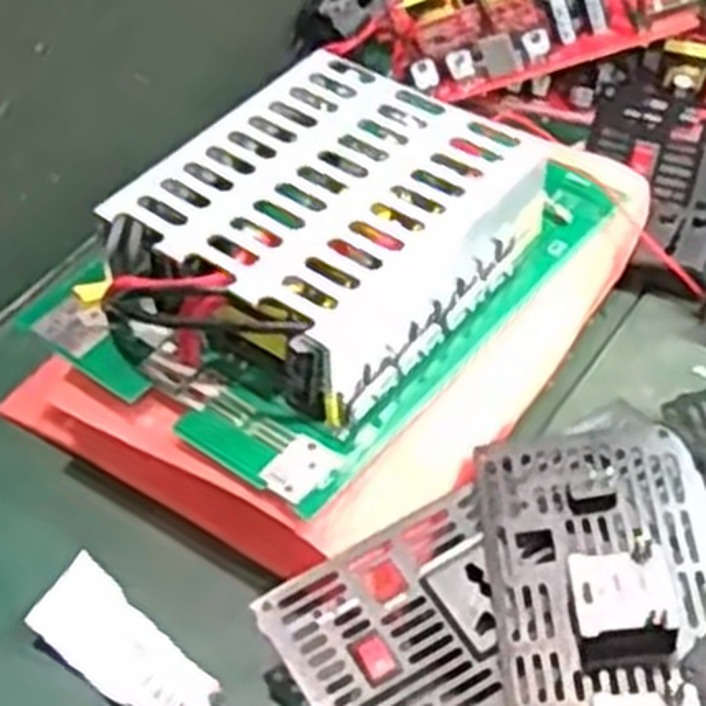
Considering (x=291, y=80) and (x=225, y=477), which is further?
(x=291, y=80)

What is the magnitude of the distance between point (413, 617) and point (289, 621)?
0.05 meters

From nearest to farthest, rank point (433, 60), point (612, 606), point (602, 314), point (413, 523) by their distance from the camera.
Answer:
point (612, 606) → point (413, 523) → point (602, 314) → point (433, 60)

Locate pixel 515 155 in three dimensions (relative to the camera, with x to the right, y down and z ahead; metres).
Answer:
(0.075, -0.091, 0.549)

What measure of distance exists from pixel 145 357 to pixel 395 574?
155 millimetres

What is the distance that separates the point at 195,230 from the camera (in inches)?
20.47

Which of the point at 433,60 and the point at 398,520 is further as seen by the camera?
the point at 433,60

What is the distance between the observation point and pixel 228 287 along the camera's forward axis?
502mm

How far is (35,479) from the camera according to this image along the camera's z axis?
1.858 feet

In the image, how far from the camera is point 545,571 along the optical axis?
472mm

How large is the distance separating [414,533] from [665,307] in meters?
0.23

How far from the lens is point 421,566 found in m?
0.48

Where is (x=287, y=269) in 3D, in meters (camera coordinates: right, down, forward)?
(-0.028, -0.036, 0.503)

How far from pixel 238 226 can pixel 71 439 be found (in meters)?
0.14

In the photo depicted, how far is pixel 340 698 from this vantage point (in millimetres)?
449

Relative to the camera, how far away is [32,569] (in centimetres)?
52.6

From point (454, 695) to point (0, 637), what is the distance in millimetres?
202

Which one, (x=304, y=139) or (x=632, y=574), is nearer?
(x=632, y=574)

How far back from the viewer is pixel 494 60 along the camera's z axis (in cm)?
71.9

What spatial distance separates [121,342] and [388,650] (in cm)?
19.1

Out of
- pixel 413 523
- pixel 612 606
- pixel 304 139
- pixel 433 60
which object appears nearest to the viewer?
pixel 612 606

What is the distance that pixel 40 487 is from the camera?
563 mm

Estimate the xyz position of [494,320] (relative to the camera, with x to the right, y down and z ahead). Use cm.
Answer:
(6.6, -1.5, 55.5)
